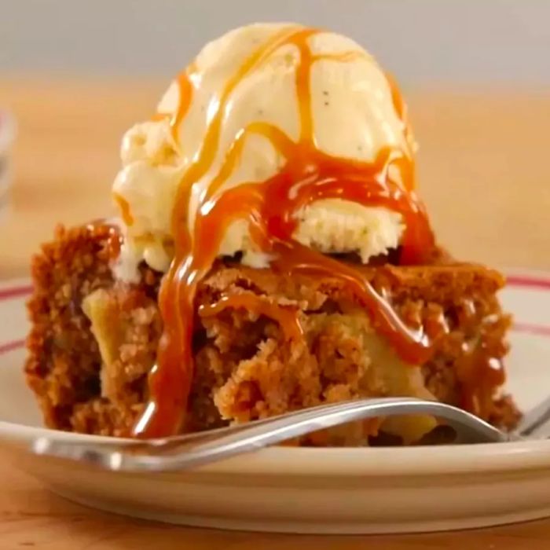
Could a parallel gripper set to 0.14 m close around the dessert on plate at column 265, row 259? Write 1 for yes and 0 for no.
1
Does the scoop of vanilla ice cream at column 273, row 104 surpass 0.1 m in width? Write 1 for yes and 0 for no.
0
